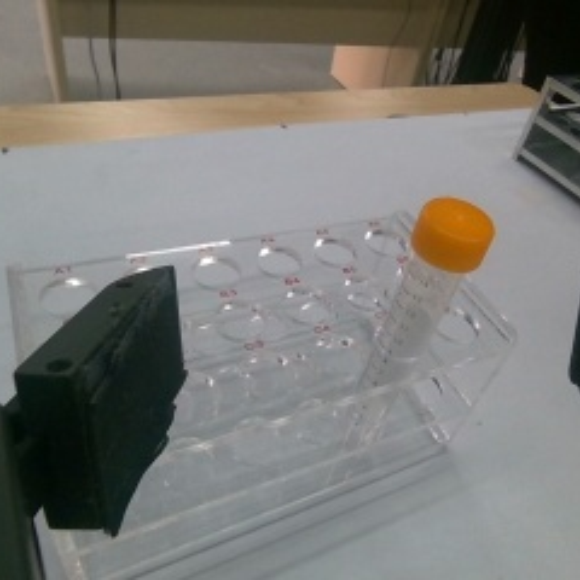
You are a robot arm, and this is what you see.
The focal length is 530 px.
Q1. I'm curious how wide the orange cap located at [453, 233] is. Use a full sentence.
A1. The width of the orange cap located at [453, 233] is 2.0 cm.

Q2. What's the range from the camera to the orange cap located at [453, 233]? Use a full sentence.
A2. The camera is separated from the orange cap located at [453, 233] by 13.7 cm.

